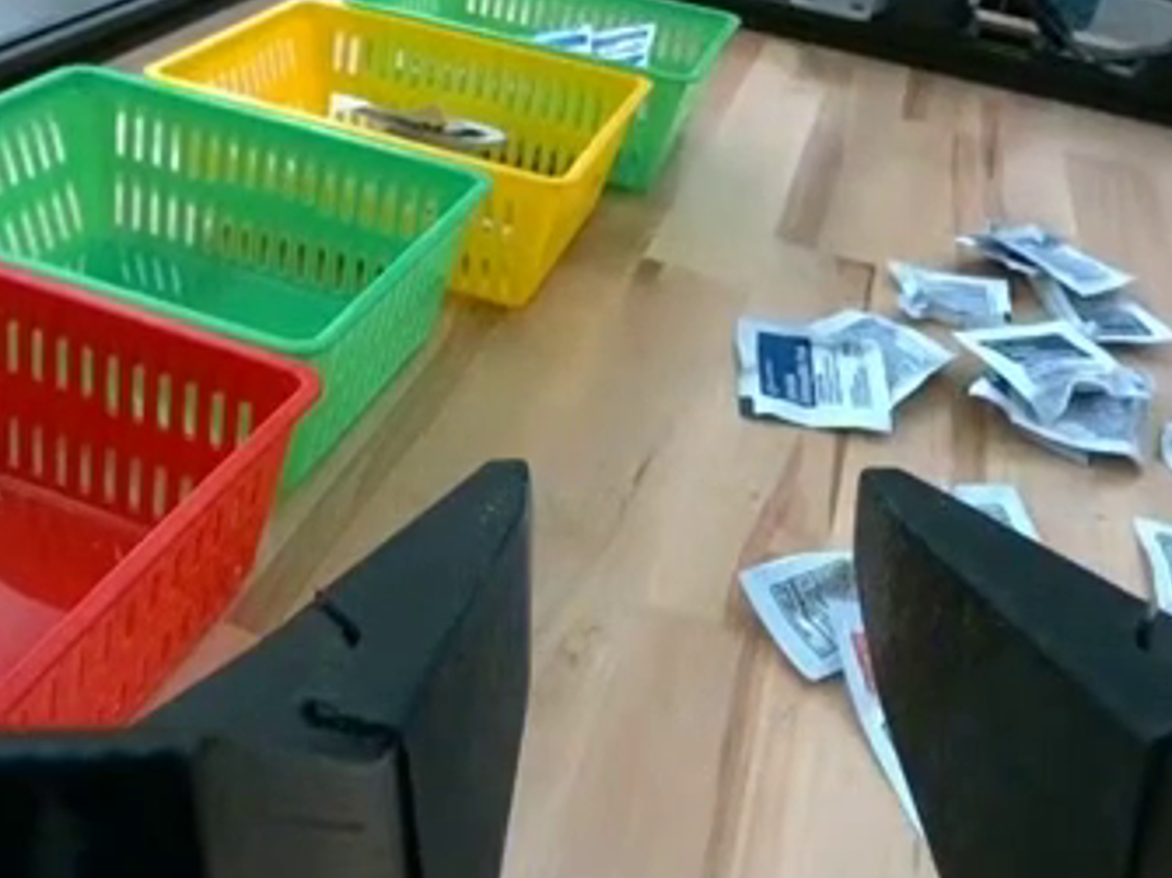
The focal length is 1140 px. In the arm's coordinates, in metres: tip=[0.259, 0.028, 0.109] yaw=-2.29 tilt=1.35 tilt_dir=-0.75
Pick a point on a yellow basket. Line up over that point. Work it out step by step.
Yellow basket: pixel (306, 54)
Where the gripper would land: below the image
Gap right in the image ~ -0.122 m
Gap up in the image ~ 0.378 m
Image right, in the arm's axes = (cos(yaw), sin(yaw)) = (cos(-2.29), sin(-2.29)) = (-0.659, -0.752)
Image up, in the arm's axes = (-sin(yaw), cos(yaw)) = (0.752, -0.659)
Move = gap right * image right + gap up * image up = -0.122 * (-0.659, -0.752) + 0.378 * (0.752, -0.659) = (0.365, -0.157) m
New position = tip + move = (0.259, 0.028) + (0.365, -0.157) = (0.624, -0.129) m
Distance to move = sqrt(0.365**2 + (-0.157)**2) = 0.397 m
Already lined up (within 0.02 m)? 0.397 >= 0.02, so no
